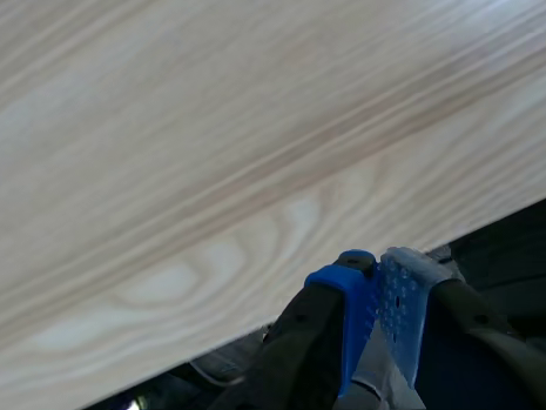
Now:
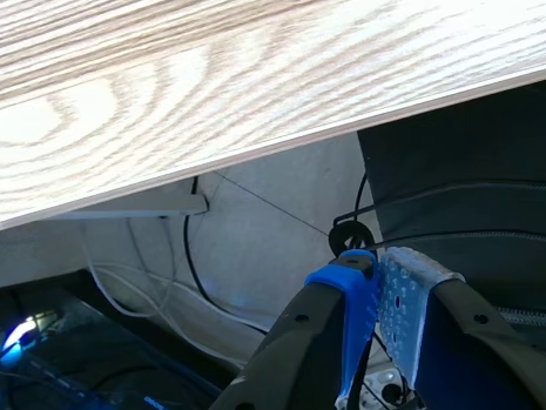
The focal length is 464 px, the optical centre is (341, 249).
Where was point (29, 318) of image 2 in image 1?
[133, 402]
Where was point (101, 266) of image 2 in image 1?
hidden
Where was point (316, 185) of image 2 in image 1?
hidden
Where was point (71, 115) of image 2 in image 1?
[206, 271]
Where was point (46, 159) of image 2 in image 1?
[190, 313]
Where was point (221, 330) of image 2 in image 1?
hidden
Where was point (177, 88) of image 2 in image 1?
[296, 233]
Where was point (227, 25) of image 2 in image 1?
[332, 169]
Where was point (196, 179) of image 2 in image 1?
hidden
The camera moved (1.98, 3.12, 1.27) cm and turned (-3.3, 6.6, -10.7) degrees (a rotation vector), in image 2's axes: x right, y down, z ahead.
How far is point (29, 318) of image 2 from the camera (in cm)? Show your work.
Same point in image 1: (133, 402)
Lens distortion: small
With the camera's turn undone = (133, 402) rotated by (3.3, -6.6, 10.7) degrees = (45, 334)
Shift in x = 45 - 29 = 16 px
Pixels from centre = 45 - 341 = -296 px
Depth = (focal length * move right - pixels from centre * move ahead) / shift = (464 * 1.98 - (-296) * 1.27) / 16 = (918.72 - (-375.92)) / 16 = 1294.64 / 16 = 80.9 cm
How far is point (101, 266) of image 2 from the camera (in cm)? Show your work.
Same point in image 1: hidden, so can't triangulate
Depth by eye ≈ 91.9 cm
